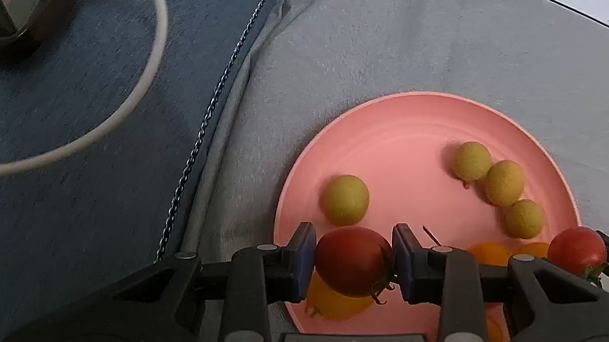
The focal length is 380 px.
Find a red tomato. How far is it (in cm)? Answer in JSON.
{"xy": [353, 257], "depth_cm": 13.2}
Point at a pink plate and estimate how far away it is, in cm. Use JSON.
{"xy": [395, 142], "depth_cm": 24.9}
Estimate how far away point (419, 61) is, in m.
0.296
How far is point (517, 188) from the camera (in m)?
0.230
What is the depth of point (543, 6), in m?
0.359
